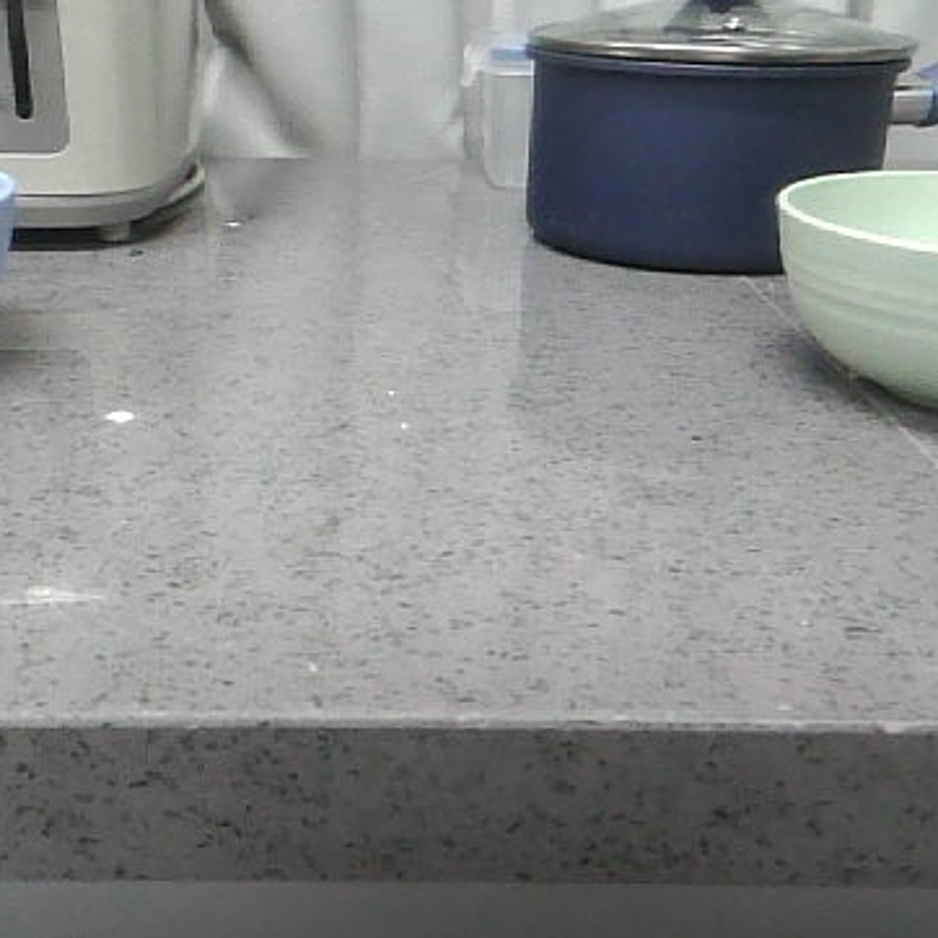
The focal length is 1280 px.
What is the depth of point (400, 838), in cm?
25.4
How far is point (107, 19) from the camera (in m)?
0.55
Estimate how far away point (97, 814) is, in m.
0.25
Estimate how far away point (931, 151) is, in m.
0.83
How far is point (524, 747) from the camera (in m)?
0.24
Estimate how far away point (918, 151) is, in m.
0.83
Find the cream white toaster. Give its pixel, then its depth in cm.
(47, 42), 54.4 cm
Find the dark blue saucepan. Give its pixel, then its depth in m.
(674, 138), 0.525 m
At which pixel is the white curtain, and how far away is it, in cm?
(330, 24), 83.8 cm
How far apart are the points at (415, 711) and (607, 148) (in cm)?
36.5
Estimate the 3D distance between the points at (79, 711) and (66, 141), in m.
0.38
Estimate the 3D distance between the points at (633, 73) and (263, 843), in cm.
38.5
